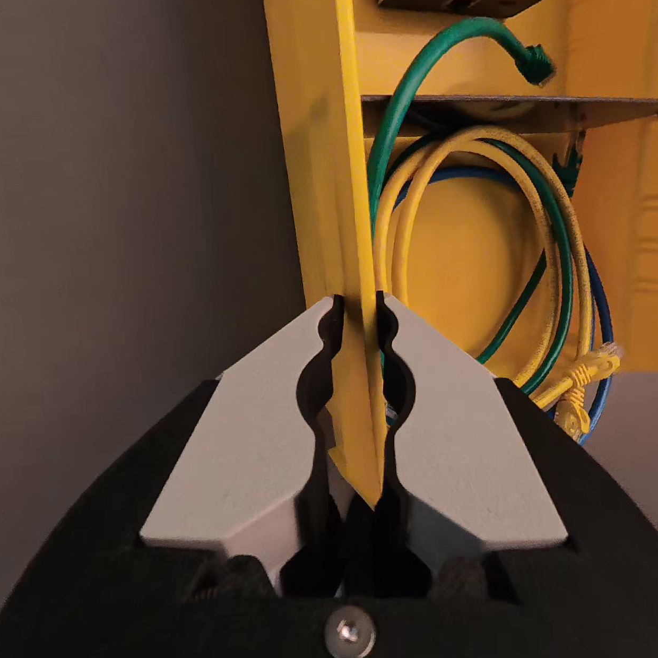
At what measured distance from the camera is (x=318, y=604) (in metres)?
0.053

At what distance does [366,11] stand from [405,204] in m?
0.099

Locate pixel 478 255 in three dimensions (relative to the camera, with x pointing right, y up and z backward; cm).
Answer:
(9.1, 4.4, -25.2)

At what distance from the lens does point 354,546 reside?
0.852ft

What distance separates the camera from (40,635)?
0.185 ft

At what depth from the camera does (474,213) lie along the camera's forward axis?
24.6 cm

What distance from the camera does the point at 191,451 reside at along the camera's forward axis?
0.264 feet

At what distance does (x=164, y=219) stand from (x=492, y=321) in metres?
0.195

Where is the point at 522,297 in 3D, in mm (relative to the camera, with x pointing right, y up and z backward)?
(120, 19, -254)

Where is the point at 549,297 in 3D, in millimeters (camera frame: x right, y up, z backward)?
(133, 18, -247)

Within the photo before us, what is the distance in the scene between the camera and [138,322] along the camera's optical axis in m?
0.198

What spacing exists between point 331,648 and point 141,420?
0.592 ft

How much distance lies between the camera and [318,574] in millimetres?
257

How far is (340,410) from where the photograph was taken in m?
0.176

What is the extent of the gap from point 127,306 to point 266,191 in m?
0.081

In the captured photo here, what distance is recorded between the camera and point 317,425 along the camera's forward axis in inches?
8.28
